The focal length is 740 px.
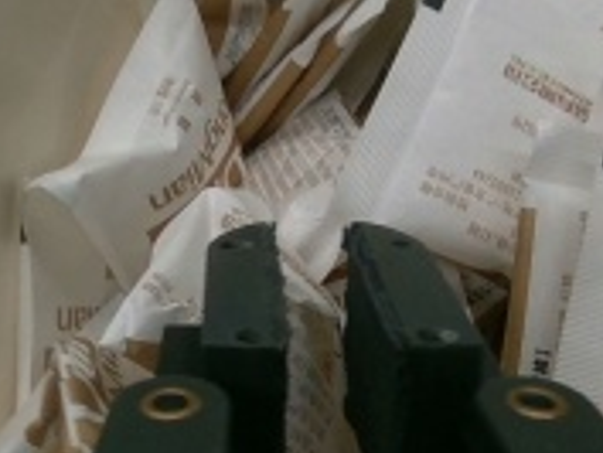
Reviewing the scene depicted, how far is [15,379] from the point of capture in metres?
0.121

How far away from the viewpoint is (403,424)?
74mm

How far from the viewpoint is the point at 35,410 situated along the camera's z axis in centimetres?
9.6

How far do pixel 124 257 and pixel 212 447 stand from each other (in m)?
0.081

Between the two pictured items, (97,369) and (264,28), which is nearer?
(97,369)

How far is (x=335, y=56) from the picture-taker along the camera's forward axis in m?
0.149

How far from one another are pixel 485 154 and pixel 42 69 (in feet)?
0.248

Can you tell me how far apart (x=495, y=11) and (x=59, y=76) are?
76mm

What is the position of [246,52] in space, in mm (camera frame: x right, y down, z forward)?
(-12, -38, 163)

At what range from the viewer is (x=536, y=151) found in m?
0.109

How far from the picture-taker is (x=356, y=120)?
0.157m

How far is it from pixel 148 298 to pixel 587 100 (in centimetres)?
8.2

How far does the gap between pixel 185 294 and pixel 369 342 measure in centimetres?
2.7

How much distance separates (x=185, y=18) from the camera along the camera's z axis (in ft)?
0.487

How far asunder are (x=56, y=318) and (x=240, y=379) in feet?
0.216

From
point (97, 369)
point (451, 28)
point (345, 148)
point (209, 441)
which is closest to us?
point (209, 441)

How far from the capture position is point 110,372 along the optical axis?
0.090m

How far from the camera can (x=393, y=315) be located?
0.257 ft

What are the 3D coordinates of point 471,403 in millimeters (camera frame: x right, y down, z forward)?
(16, 17, 71)

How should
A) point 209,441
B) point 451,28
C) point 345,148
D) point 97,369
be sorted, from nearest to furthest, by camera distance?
point 209,441, point 97,369, point 451,28, point 345,148

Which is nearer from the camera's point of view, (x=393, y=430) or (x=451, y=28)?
(x=393, y=430)

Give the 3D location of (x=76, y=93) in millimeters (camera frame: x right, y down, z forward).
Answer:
(-41, -24, 134)
